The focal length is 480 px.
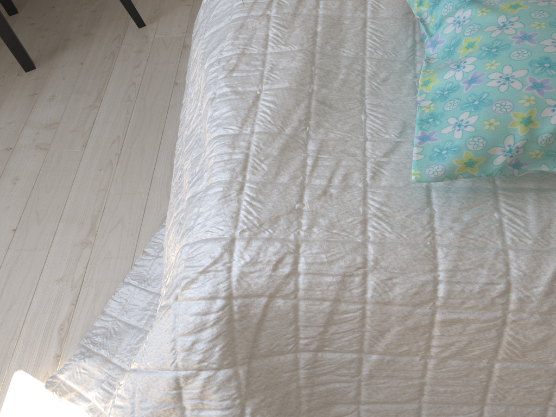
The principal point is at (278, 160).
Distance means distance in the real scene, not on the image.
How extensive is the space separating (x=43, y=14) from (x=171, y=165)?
3.15 feet

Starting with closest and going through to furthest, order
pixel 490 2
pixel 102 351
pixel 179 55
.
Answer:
pixel 490 2
pixel 102 351
pixel 179 55

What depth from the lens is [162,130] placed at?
4.62 feet

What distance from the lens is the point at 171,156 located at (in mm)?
1346

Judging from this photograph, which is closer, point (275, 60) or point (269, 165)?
point (269, 165)

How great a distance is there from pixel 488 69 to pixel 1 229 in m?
1.22

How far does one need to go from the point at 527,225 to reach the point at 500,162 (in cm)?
9

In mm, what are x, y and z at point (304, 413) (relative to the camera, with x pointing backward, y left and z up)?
(-615, -34, -325)

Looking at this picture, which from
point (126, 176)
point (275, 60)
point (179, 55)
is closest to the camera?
point (275, 60)

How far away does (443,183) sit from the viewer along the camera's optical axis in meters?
0.62

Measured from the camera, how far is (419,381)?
0.62 meters

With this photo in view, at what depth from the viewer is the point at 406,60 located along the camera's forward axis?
77cm

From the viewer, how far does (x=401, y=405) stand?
63 centimetres

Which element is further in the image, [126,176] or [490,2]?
[126,176]

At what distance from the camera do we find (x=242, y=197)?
0.64 meters

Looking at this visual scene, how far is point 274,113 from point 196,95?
24 cm

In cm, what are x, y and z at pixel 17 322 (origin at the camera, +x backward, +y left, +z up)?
(-110, 60, -37)

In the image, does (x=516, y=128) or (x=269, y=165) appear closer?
(x=516, y=128)

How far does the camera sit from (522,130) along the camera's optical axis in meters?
0.54

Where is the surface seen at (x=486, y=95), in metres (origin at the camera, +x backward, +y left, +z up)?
(-0.57, -0.25, 0.08)

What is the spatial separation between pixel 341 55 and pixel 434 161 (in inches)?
11.0

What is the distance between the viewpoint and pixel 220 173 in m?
0.66

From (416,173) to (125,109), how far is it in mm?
1117
